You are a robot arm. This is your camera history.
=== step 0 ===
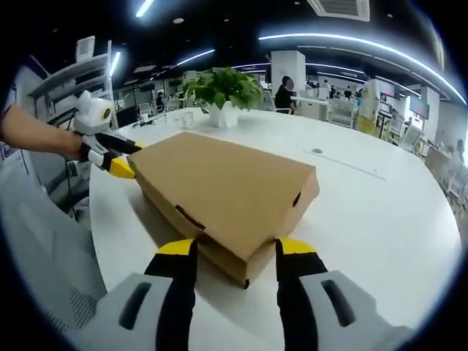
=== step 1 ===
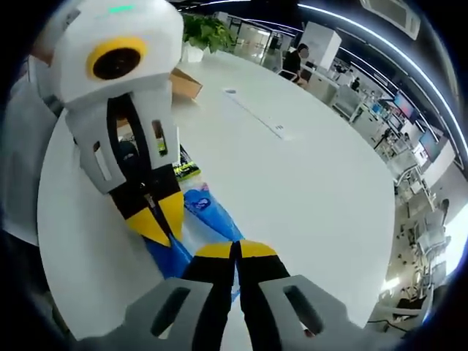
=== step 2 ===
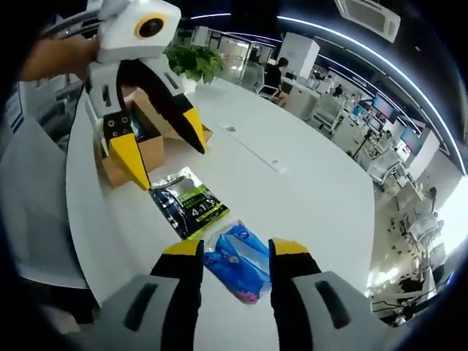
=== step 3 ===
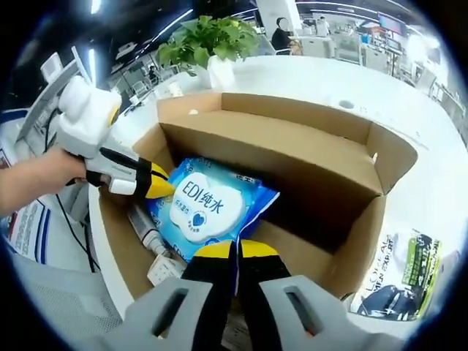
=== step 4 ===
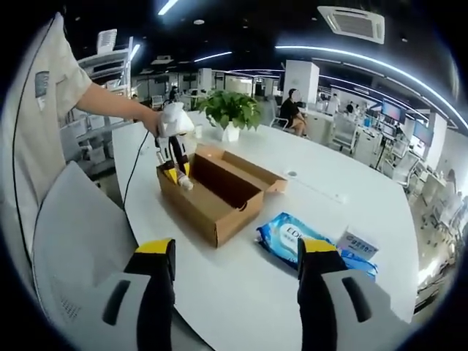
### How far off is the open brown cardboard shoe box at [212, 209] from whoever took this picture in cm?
The camera sees the open brown cardboard shoe box at [212, 209] at a depth of 42.5 centimeters.

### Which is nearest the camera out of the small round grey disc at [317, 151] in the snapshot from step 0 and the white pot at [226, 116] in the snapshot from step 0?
In the comparison between the small round grey disc at [317, 151] in the snapshot from step 0 and the white pot at [226, 116] in the snapshot from step 0, the closer to the camera is the small round grey disc.

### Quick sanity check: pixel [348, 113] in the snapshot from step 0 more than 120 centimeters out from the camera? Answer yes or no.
Yes

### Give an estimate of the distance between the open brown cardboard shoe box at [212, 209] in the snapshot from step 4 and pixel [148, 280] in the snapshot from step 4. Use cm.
Going straight from the open brown cardboard shoe box at [212, 209] in the snapshot from step 4 to pixel [148, 280] in the snapshot from step 4 covers 37.5 centimeters.

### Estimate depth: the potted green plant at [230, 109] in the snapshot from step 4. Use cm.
The camera is separated from the potted green plant at [230, 109] in the snapshot from step 4 by 76.4 centimeters.

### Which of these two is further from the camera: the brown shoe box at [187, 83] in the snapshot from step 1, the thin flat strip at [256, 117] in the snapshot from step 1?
When the brown shoe box at [187, 83] in the snapshot from step 1 and the thin flat strip at [256, 117] in the snapshot from step 1 are compared by camera distance, the farther is the thin flat strip.

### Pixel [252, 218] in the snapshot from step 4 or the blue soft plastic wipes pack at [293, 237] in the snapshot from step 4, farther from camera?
Checking pixel [252, 218] in the snapshot from step 4 against the blue soft plastic wipes pack at [293, 237] in the snapshot from step 4, the farther from the camera turns out to be pixel [252, 218] in the snapshot from step 4.

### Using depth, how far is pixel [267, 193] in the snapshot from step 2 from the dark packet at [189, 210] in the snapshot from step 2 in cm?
The dark packet at [189, 210] in the snapshot from step 2 lies at a distance from pixel [267, 193] in the snapshot from step 2 of about 20.2 centimeters.

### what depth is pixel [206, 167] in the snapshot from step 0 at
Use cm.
Looking through the camera, pixel [206, 167] in the snapshot from step 0 is about 19.1 centimeters away.

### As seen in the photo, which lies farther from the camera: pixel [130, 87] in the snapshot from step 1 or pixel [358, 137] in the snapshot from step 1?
From the camera's viewpoint, the farther of pixel [130, 87] in the snapshot from step 1 and pixel [358, 137] in the snapshot from step 1 is pixel [358, 137] in the snapshot from step 1.

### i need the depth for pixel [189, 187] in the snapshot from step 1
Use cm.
The camera is separated from pixel [189, 187] in the snapshot from step 1 by 21.5 centimeters.

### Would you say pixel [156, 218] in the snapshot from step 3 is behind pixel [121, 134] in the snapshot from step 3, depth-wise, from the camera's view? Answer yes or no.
No

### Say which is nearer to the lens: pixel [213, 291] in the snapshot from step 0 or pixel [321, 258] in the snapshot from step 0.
Looking at pixel [213, 291] in the snapshot from step 0 and pixel [321, 258] in the snapshot from step 0, the camera sits closer to pixel [213, 291] in the snapshot from step 0.

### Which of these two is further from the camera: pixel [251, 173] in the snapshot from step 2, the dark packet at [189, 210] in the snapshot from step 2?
Of pixel [251, 173] in the snapshot from step 2 and the dark packet at [189, 210] in the snapshot from step 2, the one farther from the camera is pixel [251, 173] in the snapshot from step 2.

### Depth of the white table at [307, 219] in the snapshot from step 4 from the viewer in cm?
The white table at [307, 219] in the snapshot from step 4 has a depth from the camera of 40.0 centimeters.

